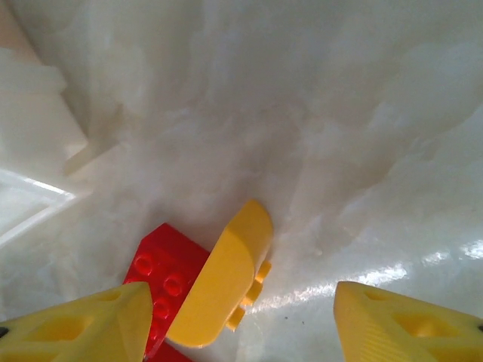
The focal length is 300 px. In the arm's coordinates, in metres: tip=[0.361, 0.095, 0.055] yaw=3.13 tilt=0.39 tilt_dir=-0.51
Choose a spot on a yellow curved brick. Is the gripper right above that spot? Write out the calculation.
Yellow curved brick: at (227, 278)
Spot straight below the gripper: (256, 273)
Offset right in the image: about -0.011 m
Offset up in the image: about -0.003 m
Image right, in the arm's axes = (cos(yaw), sin(yaw)) = (cos(3.13), sin(3.13)) = (-1.000, 0.012)
Image up, in the arm's axes = (-sin(yaw), cos(yaw)) = (-0.012, -1.000)
Move = offset right * image right + offset up * image up = -0.011 * (-1.000, 0.012) + (-0.003) * (-0.012, -1.000) = (0.011, 0.003) m
New position = tip + move = (0.361, 0.095) + (0.011, 0.003) = (0.372, 0.098) m
Length of the move = sqrt(0.011^2 + 0.003^2) = 0.011 m
Lined up (within 0.02 m)? 0.011 < 0.02, so yes
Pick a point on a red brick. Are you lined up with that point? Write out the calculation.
Red brick: at (166, 275)
Spot straight below the gripper: (256, 273)
Offset right in the image: about -0.045 m
Offset up in the image: about -0.016 m
Image right, in the arm's axes = (cos(yaw), sin(yaw)) = (cos(3.13), sin(3.13)) = (-1.000, 0.012)
Image up, in the arm's axes = (-sin(yaw), cos(yaw)) = (-0.012, -1.000)
Move = offset right * image right + offset up * image up = -0.045 * (-1.000, 0.012) + (-0.016) * (-0.012, -1.000) = (0.045, 0.015) m
New position = tip + move = (0.361, 0.095) + (0.045, 0.015) = (0.406, 0.110) m
Length of the move = sqrt(0.045^2 + 0.015^2) = 0.047 m
Lined up (within 0.02 m)? 0.047 >= 0.02, so no
